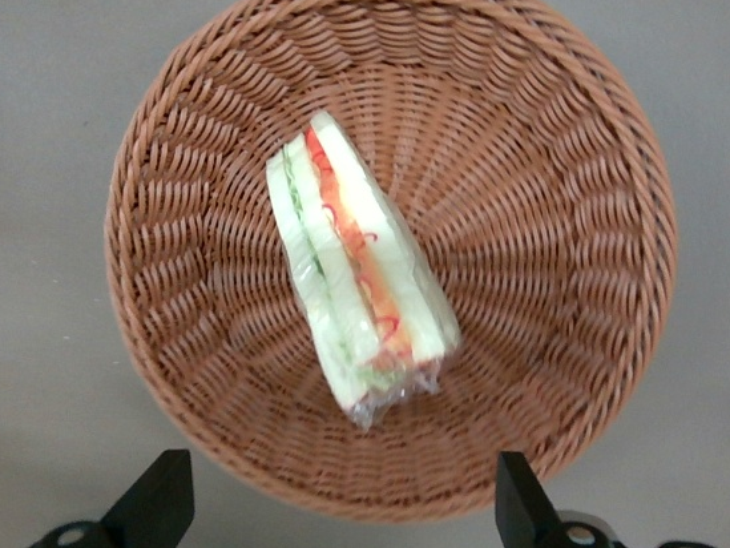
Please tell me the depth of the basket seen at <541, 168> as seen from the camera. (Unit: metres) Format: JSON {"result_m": 0.287}
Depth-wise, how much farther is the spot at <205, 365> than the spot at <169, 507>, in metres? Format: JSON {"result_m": 0.180}
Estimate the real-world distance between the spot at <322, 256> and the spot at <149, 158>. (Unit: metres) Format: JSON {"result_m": 0.111}
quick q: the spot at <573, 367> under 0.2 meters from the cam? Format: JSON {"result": false}
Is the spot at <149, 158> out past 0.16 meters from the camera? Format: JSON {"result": true}
